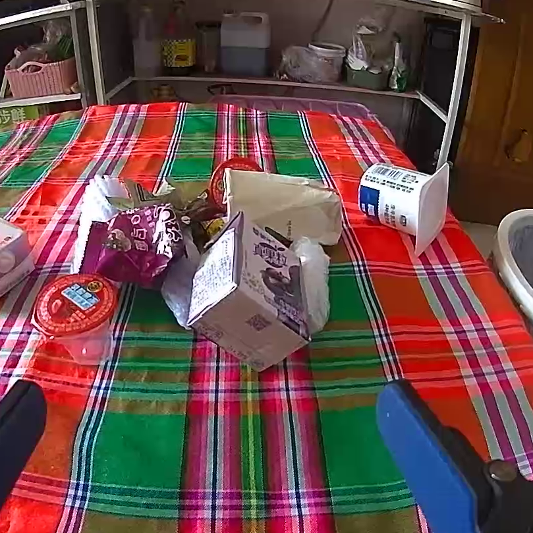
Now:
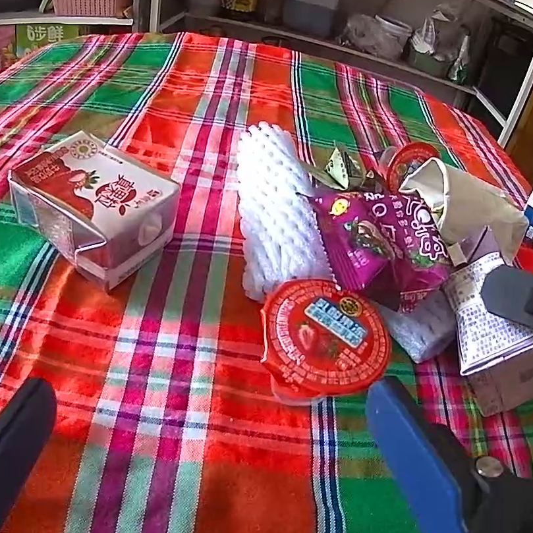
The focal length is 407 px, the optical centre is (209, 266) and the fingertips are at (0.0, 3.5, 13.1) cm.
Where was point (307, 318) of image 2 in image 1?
[61, 295]
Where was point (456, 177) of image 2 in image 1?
[245, 179]
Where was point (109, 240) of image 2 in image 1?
out of view
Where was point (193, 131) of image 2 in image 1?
[74, 190]
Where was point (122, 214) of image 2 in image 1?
out of view
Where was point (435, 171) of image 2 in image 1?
[234, 180]
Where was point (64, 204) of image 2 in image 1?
out of view
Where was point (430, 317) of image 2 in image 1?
[184, 289]
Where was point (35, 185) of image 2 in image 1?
out of view
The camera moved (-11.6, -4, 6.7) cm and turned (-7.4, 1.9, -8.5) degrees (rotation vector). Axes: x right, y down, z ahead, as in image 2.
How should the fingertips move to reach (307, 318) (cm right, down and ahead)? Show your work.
Match in image 1: (61, 295)
Lens distortion: small
Corrected for the turn = (61, 295) rotated by (7.4, -1.9, 8.5) degrees = (46, 219)
Disparity in x = 46 - 307 = -261 px
Pixels from centre = 46 - 209 = -163 px
Depth = (focal length * move right - pixels from centre * move ahead) / disparity = (407 * (-11.6) - (-163) * 6.7) / (-261) = (-4721.2 - (-1092.1)) / (-261) = -3629.1 / (-261) = 13.9 cm
Right of the camera = (x - centre x) * depth / focal length = (307 - 209) * 13.9 / 407 = 3.3 cm
Down from the camera = (y - centre y) * depth / focal length = (318 - 266) * 13.9 / 407 = 1.8 cm
From the fingertips = (right, down, depth) - fingertips = (3.3, 1.8, 13.9) - (0.0, 3.5, 13.1) = (3.3, -1.7, 0.8) cm
If I closed now, would that point be between the fingertips? maybe
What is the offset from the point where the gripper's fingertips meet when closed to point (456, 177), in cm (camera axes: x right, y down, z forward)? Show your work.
Match in image 1: (245, 179)
Lens distortion: too large to triangulate
Depth by eye: about 19.8 cm
Right of the camera: about 14.2 cm
Down from the camera: about -5.1 cm
From the fingertips = (right, down, depth) - fingertips = (14.2, -5.1, 19.8) - (0.0, 3.5, 13.1) = (14.2, -8.6, 6.7) cm
If I closed now, would that point be between the fingertips? no
